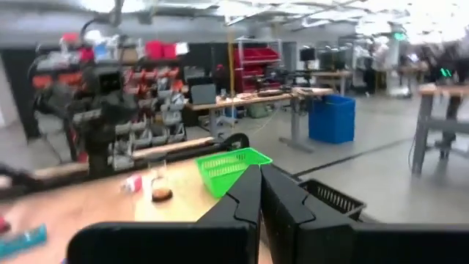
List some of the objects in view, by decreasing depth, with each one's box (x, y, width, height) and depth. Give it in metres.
- computer monitor: [300, 48, 16, 14], 5.154 m
- red storage rack: [233, 48, 48, 44], 4.749 m
- blue plastic bin: [309, 95, 46, 49], 3.117 m
- gray storage bin: [168, 123, 17, 20], 2.353 m
- gray storage bin: [151, 124, 18, 22], 2.314 m
- gray storage bin: [191, 84, 25, 21], 2.300 m
- gray storage bin: [167, 93, 18, 18], 2.227 m
- gray storage bin: [133, 129, 19, 19], 2.194 m
- green plastic basket: [196, 147, 77, 51], 0.590 m
- red and white bottle: [121, 175, 21, 18], 0.546 m
- brown round object: [152, 187, 20, 15], 0.505 m
- black plastic basket: [299, 179, 67, 42], 0.365 m

